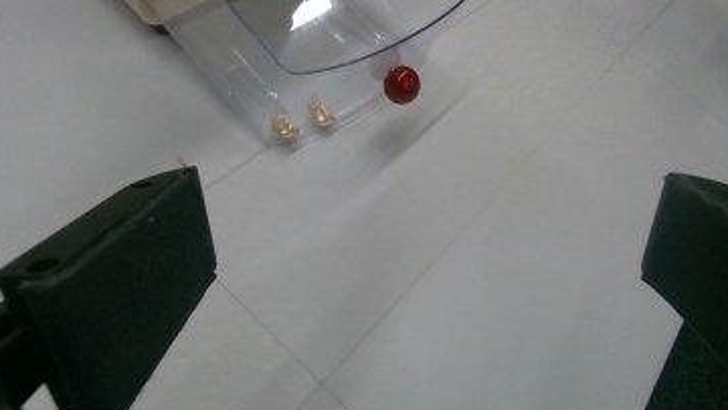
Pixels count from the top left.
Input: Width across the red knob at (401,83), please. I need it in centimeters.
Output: 1.7
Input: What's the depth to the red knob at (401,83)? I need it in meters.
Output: 0.198
